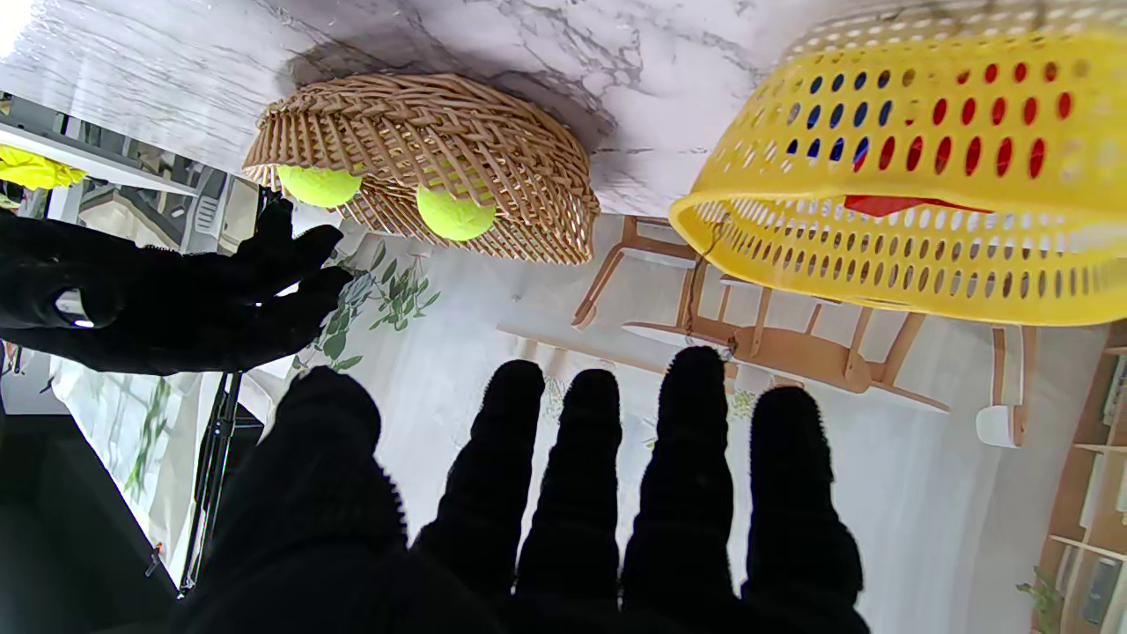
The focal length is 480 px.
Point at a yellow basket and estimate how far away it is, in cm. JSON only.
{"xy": [909, 187], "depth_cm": 13.2}
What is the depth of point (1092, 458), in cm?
54.8
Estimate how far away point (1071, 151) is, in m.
0.120
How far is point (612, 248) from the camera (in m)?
0.787
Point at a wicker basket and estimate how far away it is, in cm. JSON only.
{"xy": [428, 130], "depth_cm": 26.2}
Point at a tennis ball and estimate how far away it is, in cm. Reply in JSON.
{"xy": [322, 187], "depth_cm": 38.9}
